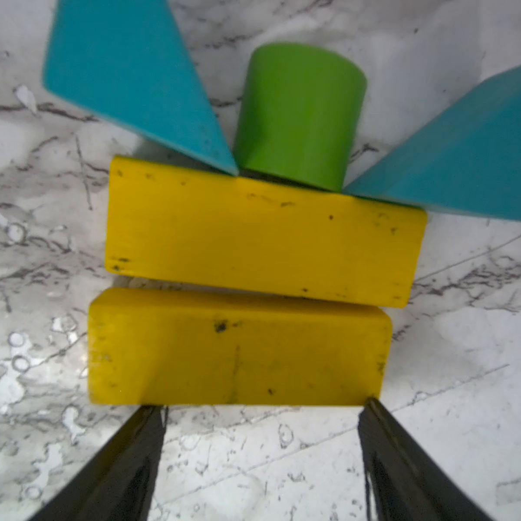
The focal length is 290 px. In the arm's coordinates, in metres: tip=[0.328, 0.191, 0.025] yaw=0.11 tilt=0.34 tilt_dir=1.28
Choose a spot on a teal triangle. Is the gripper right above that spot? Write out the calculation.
Teal triangle: pixel (469, 167)
Going straight down, the gripper lands at: (262, 395)
Error right in the image ≈ 0.046 m
Error up in the image ≈ 0.073 m
Image right, in the arm's axes = (cos(yaw), sin(yaw)) = (cos(0.11), sin(0.11)) = (0.994, 0.110)
Image up, in the arm's axes = (-sin(yaw), cos(yaw)) = (-0.110, 0.994)
Move = error right × image right + error up × image up = 0.046 × (0.994, 0.110) + 0.073 × (-0.110, 0.994) = (0.038, 0.078) m
Goal = tip + move = (0.328, 0.191) + (0.038, 0.078) = (0.366, 0.269) m
Length of the move = √(0.038² + 0.078²) = 0.087 m
Lined up (within 0.02 m)? 0.087 ≥ 0.02, so no
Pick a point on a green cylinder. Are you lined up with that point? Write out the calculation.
Green cylinder: pixel (305, 84)
Going straight down, the gripper lands at: (262, 395)
Error right in the image ≈ 0.008 m
Error up in the image ≈ 0.093 m
Image right, in the arm's axes = (cos(yaw), sin(yaw)) = (cos(0.11), sin(0.11)) = (0.994, 0.110)
Image up, in the arm's axes = (-sin(yaw), cos(yaw)) = (-0.110, 0.994)
Move = error right × image right + error up × image up = 0.008 × (0.994, 0.110) + 0.093 × (-0.110, 0.994) = (-0.002, 0.093) m
Goal = tip + move = (0.328, 0.191) + (-0.002, 0.093) = (0.326, 0.284) m
Length of the move = √((-0.002)² + 0.093²) = 0.093 m
Lined up (within 0.02 m)? 0.093 ≥ 0.02, so no
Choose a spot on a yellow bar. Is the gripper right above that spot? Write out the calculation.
Yellow bar: pixel (197, 226)
Going straight down, the gripper lands at: (262, 395)
Error right in the image ≈ -0.020 m
Error up in the image ≈ 0.060 m
Image right, in the arm's axes = (cos(yaw), sin(yaw)) = (cos(0.11), sin(0.11)) = (0.994, 0.110)
Image up, in the arm's axes = (-sin(yaw), cos(yaw)) = (-0.110, 0.994)
Move = error right × image right + error up × image up = -0.020 × (0.994, 0.110) + 0.060 × (-0.110, 0.994) = (-0.026, 0.057) m
Goal = tip + move = (0.328, 0.191) + (-0.026, 0.057) = (0.302, 0.248) m
Length of the move = √((-0.026)² + 0.057²) = 0.063 m
Lined up (within 0.02 m)? 0.063 ≥ 0.02, so no
